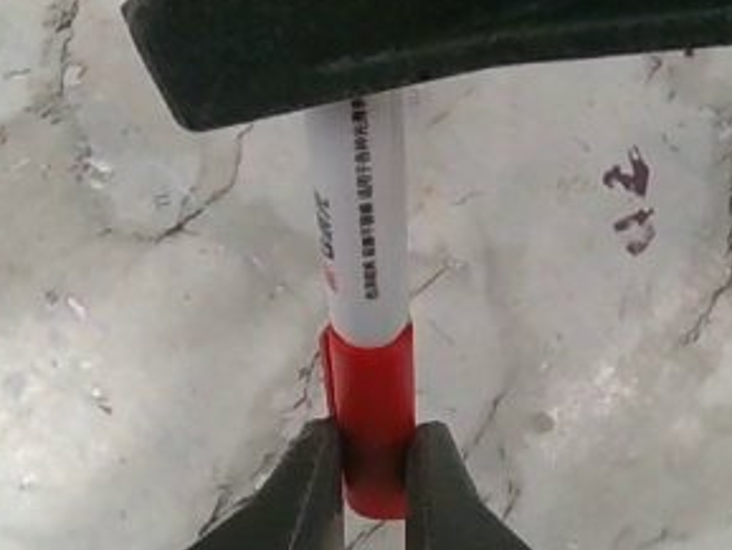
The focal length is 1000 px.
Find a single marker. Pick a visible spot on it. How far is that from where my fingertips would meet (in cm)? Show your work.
Where the fingertips would meet: pixel (378, 445), depth ≈ 14.9 cm
Single marker: pixel (358, 206), depth ≈ 11.3 cm
Forward = object depth - fingertip depth = 11.3 - 14.9 = -3.6 cm
Right of the fingertips ≈ -0.1 cm
Down from the fingertips ≈ -3.2 cm
Distance = √(forward² + right² + down²) = √((-3.6)² + (-0.1)² + (-3.2)²) = 4.8 cm
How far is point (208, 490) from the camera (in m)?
0.186
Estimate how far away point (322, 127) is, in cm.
10.5
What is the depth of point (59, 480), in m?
0.182
